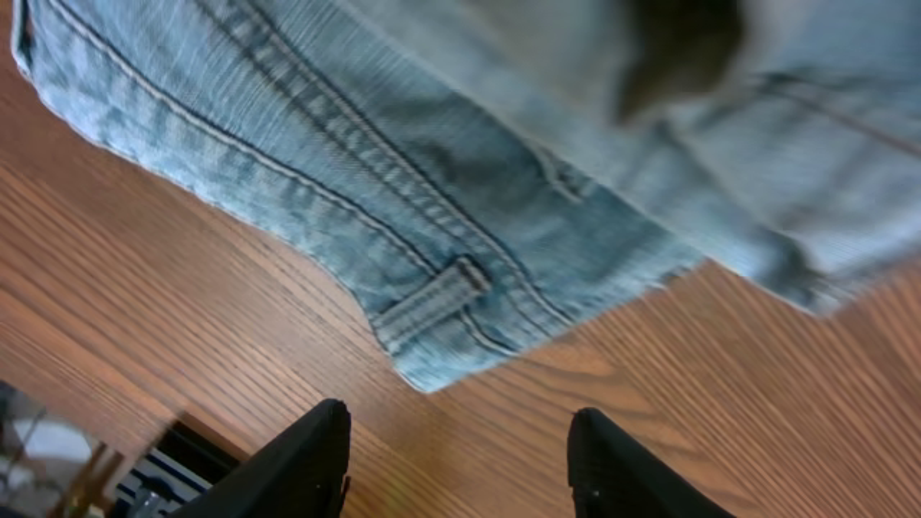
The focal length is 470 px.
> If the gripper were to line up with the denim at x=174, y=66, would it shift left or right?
left
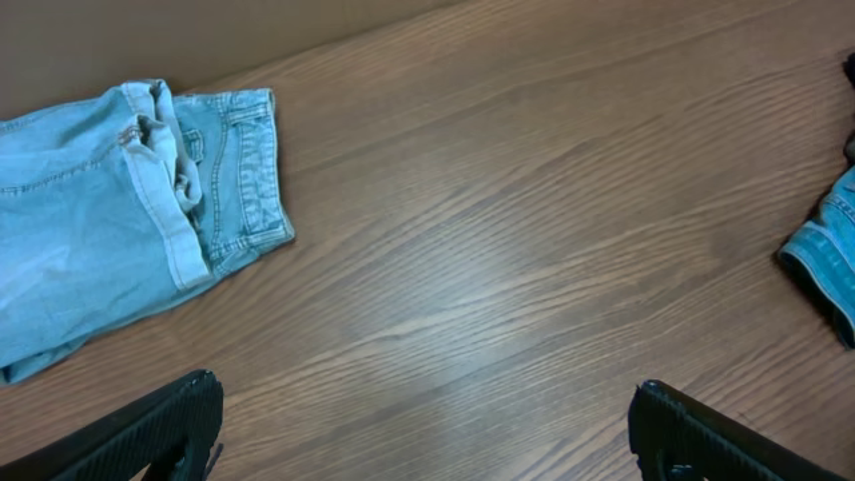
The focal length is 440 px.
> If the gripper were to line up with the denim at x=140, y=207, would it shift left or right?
left
